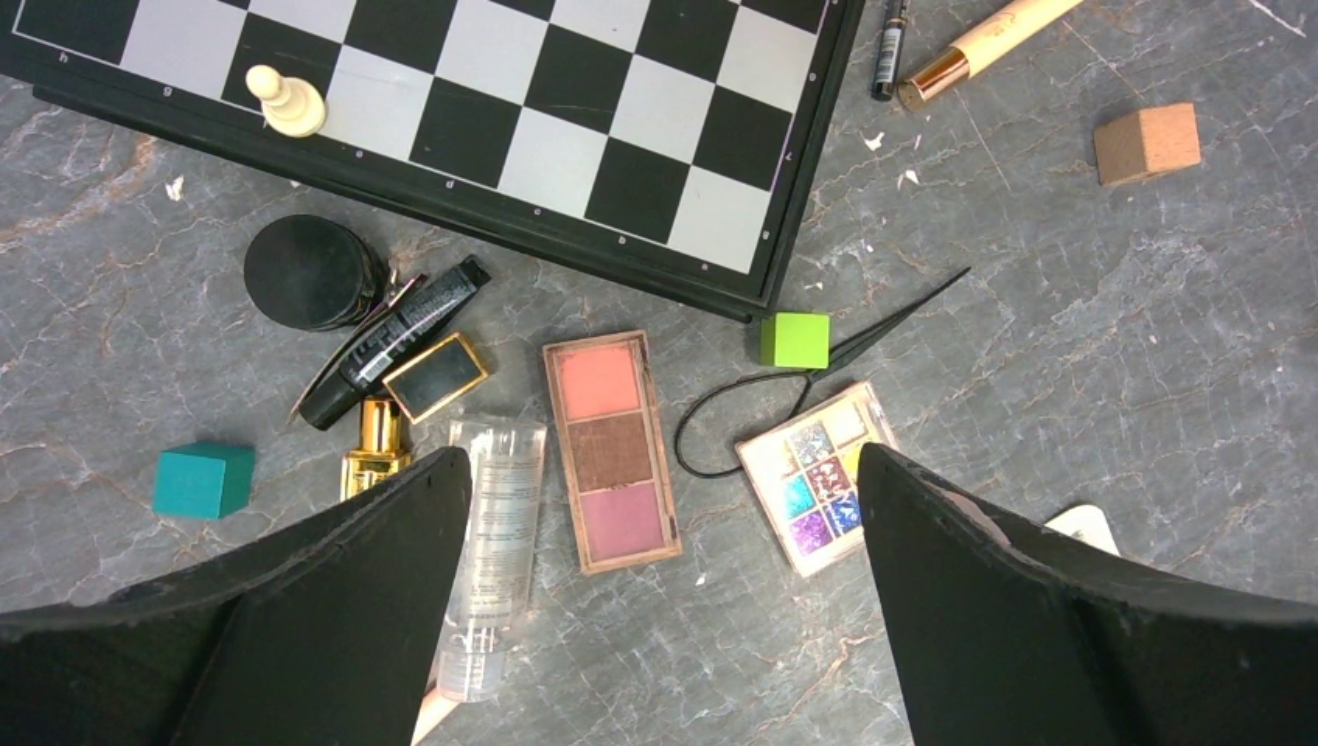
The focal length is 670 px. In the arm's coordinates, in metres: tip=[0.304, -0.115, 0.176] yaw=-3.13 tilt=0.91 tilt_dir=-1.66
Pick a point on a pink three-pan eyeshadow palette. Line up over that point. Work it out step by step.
Pink three-pan eyeshadow palette: at (611, 451)
Spot straight below the gripper: (621, 422)
Error right in the picture ~ -0.005 m
Error up in the picture ~ -0.013 m
Picture right, in the arm's axes = (cos(yaw), sin(yaw)) = (cos(-3.13), sin(-3.13)) = (-1.000, -0.012)
Picture up, in the arm's axes = (-sin(yaw), cos(yaw)) = (0.012, -1.000)
Move = error right * picture right + error up * picture up = -0.005 * (-1.000, -0.012) + (-0.013) * (0.012, -1.000) = (0.005, 0.013) m
Goal = tip + move = (0.304, -0.115) + (0.005, 0.013) = (0.309, -0.102) m
Distance to move = sqrt(0.005**2 + 0.013**2) = 0.014 m
Already lined up (within 0.02 m)? 0.014 < 0.02, so yes
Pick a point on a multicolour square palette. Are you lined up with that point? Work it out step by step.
Multicolour square palette: at (815, 474)
Spot straight below the gripper: (621, 422)
Error right in the picture ~ 0.092 m
Error up in the picture ~ -0.026 m
Picture right, in the arm's axes = (cos(yaw), sin(yaw)) = (cos(-3.13), sin(-3.13)) = (-1.000, -0.012)
Picture up, in the arm's axes = (-sin(yaw), cos(yaw)) = (0.012, -1.000)
Move = error right * picture right + error up * picture up = 0.092 * (-1.000, -0.012) + (-0.026) * (0.012, -1.000) = (-0.092, 0.025) m
Goal = tip + move = (0.304, -0.115) + (-0.092, 0.025) = (0.212, -0.090) m
Distance to move = sqrt((-0.092)**2 + 0.025**2) = 0.095 m
Lined up (within 0.02 m)? 0.095 >= 0.02, so no
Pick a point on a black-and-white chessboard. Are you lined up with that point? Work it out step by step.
Black-and-white chessboard: at (467, 94)
Spot straight below the gripper: (621, 422)
Error right in the picture ~ -0.062 m
Error up in the picture ~ 0.132 m
Picture right, in the arm's axes = (cos(yaw), sin(yaw)) = (cos(-3.13), sin(-3.13)) = (-1.000, -0.012)
Picture up, in the arm's axes = (-sin(yaw), cos(yaw)) = (0.012, -1.000)
Move = error right * picture right + error up * picture up = -0.062 * (-1.000, -0.012) + 0.132 * (0.012, -1.000) = (0.064, -0.131) m
Goal = tip + move = (0.304, -0.115) + (0.064, -0.131) = (0.368, -0.246) m
Distance to move = sqrt(0.064**2 + (-0.131)**2) = 0.146 m
Lined up (within 0.02 m)? 0.146 >= 0.02, so no
